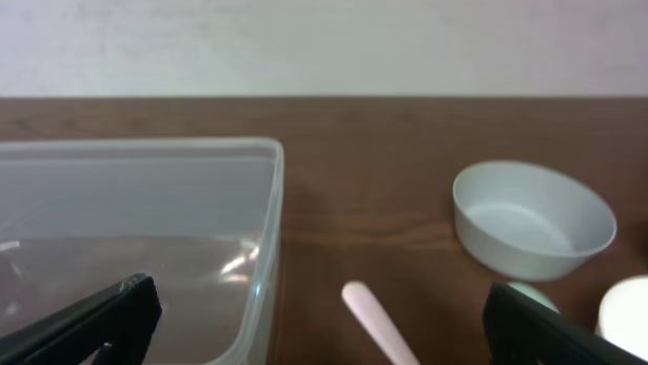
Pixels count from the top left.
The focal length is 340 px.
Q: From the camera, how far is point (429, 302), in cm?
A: roughly 26.6 centimeters
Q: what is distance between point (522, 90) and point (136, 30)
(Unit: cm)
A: roughly 62.9 centimeters
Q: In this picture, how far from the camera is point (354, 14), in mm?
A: roughly 502 millimeters
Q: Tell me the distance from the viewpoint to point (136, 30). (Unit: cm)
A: roughly 52.7 centimeters
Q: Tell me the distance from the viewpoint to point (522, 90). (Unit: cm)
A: roughly 56.6 centimeters
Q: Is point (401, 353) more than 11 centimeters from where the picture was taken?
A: yes
